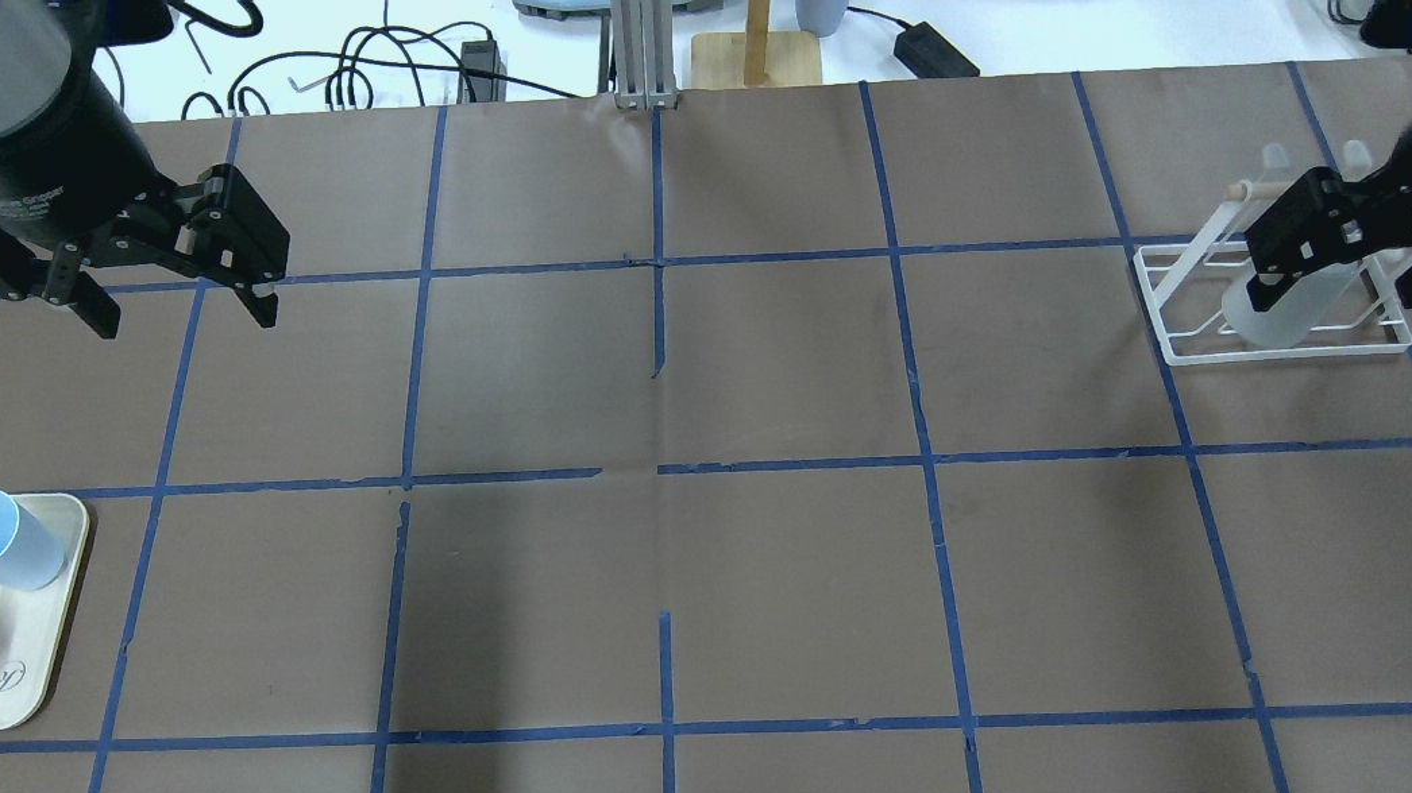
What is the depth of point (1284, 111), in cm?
101.1
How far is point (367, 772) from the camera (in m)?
0.78
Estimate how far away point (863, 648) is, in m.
0.81
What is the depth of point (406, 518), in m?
0.88
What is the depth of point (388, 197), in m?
1.04
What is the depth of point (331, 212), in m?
1.04
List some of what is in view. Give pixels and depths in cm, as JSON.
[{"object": "wooden mug tree stand", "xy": [756, 55], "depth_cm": 114.1}, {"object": "black power adapter", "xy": [922, 49], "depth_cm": 116.4}, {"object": "aluminium frame post", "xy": [643, 30], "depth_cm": 97.2}, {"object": "white serving tray", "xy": [19, 637], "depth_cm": 84.6}]
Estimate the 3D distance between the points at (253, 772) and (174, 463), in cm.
31.6
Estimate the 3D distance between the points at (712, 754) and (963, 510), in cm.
31.5
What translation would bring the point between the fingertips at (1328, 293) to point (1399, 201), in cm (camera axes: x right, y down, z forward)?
-3.4, -2.8, -9.7
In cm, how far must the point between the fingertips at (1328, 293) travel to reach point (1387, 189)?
11.1
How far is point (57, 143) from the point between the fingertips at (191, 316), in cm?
16.4
